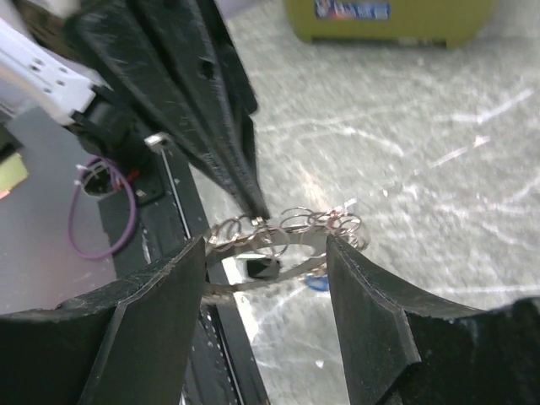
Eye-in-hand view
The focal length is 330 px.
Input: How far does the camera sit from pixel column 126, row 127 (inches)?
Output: It's about 19.8 inches away.
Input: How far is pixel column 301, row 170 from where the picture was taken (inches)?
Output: Roughly 20.3 inches.
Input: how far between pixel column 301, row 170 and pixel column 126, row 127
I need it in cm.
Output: Estimated: 27.5 centimeters.
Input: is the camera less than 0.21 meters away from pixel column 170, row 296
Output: yes
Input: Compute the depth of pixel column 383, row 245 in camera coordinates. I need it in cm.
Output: 44.3 centimeters, roughly.
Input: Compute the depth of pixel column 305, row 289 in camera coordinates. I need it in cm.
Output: 43.8 centimeters.
